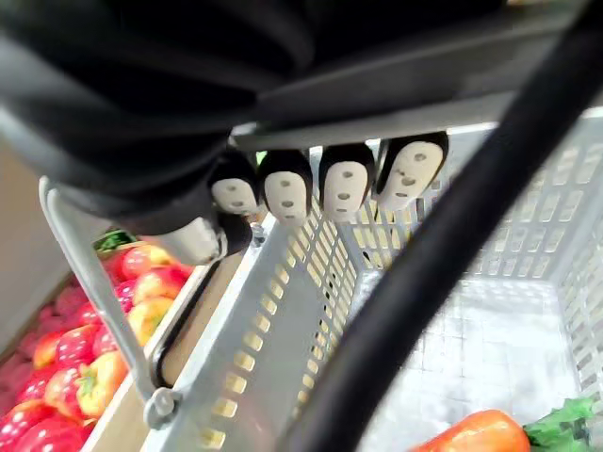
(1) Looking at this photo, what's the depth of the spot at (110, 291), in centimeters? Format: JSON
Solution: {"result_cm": 14.0}
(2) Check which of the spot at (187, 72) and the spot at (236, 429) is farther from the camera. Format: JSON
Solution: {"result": "spot at (236, 429)"}
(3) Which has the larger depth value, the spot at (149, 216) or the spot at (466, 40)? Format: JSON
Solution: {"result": "spot at (149, 216)"}
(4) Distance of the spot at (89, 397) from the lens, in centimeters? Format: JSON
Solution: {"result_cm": 37.0}
